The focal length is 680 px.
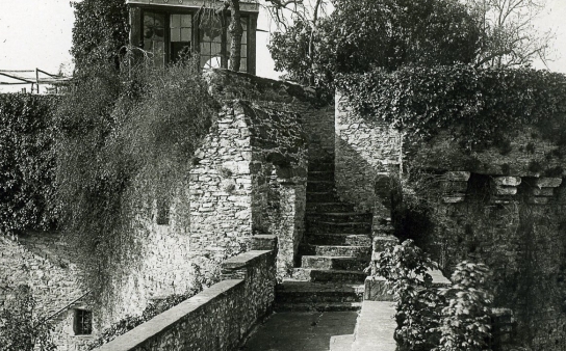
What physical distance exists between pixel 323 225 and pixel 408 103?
3367 millimetres

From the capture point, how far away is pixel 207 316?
7.92 m

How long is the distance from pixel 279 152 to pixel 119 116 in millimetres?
3686

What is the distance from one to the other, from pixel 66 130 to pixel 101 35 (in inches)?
247

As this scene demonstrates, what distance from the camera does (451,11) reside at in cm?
2049

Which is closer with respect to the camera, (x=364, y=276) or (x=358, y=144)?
(x=364, y=276)

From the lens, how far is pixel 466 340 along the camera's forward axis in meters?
7.34

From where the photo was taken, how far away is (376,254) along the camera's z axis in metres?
9.66

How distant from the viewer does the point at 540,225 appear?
596 inches

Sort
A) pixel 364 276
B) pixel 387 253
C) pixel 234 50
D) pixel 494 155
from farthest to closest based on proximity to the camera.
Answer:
pixel 234 50 → pixel 494 155 → pixel 364 276 → pixel 387 253

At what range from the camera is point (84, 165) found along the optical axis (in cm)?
1512

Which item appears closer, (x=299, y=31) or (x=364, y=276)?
(x=364, y=276)

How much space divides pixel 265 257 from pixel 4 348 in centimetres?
577

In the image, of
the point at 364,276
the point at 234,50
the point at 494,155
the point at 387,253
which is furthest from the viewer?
the point at 234,50

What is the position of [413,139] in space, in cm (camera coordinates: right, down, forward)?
(289, -80, 1490)

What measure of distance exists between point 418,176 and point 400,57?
20.7 ft

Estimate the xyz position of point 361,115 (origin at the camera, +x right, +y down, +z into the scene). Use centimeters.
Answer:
(184, -140, 1584)

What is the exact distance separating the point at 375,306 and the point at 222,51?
13575 millimetres

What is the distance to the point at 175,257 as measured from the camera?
13910 millimetres

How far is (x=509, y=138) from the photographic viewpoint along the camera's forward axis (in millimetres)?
14827

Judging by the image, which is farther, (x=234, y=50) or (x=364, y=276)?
(x=234, y=50)

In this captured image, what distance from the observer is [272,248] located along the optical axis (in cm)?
1206

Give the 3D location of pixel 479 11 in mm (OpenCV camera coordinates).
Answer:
(6621, -5534, 22632)
